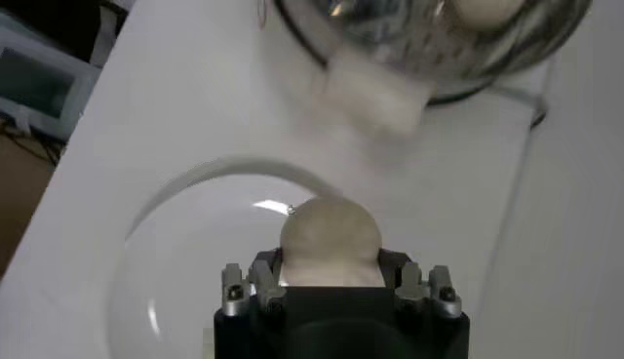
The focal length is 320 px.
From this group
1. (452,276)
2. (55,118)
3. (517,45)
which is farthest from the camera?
(55,118)

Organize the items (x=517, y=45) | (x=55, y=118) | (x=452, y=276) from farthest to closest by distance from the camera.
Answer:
(x=55, y=118) → (x=452, y=276) → (x=517, y=45)

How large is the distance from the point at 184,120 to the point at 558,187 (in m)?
0.51

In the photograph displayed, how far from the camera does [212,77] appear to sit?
0.41 metres

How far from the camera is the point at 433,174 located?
47.3cm

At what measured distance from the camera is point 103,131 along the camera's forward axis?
382 millimetres

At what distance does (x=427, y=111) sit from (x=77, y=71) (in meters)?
0.87

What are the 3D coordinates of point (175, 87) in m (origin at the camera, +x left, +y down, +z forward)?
(0.176, -0.118, 0.401)

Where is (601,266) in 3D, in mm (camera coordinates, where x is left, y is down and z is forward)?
(-322, 97, 357)

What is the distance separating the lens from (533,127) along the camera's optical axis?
1.667ft

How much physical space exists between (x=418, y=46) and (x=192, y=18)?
0.29 meters

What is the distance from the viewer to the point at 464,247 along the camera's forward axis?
0.48 meters

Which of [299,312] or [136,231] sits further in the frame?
[136,231]

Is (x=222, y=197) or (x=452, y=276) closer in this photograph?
(x=222, y=197)

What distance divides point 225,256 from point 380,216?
21.7 centimetres

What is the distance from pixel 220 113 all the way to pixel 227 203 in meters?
0.12

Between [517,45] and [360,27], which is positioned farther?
[360,27]

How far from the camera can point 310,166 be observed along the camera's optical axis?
43.4 centimetres

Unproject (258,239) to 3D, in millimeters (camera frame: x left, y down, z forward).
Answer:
(73, 75, 408)

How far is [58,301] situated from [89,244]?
71 mm

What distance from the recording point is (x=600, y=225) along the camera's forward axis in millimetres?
374

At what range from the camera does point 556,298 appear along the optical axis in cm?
39.2

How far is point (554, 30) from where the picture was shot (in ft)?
0.83
